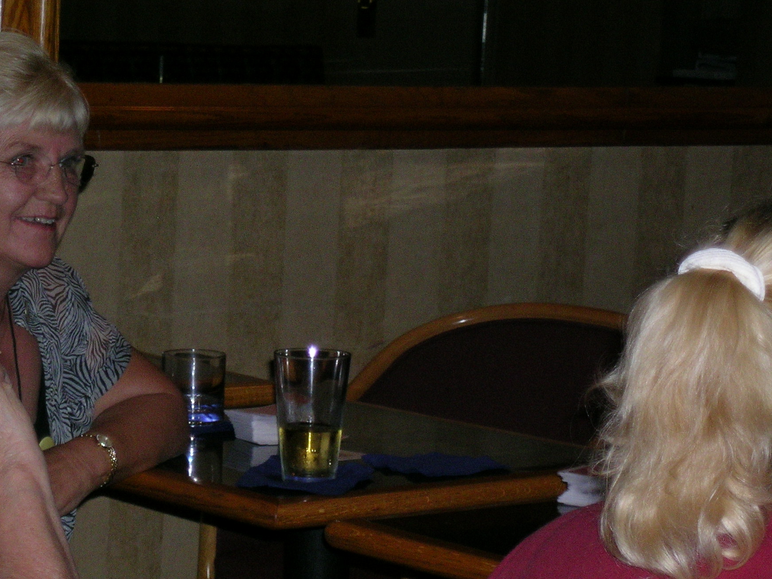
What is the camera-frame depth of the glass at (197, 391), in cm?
410.4
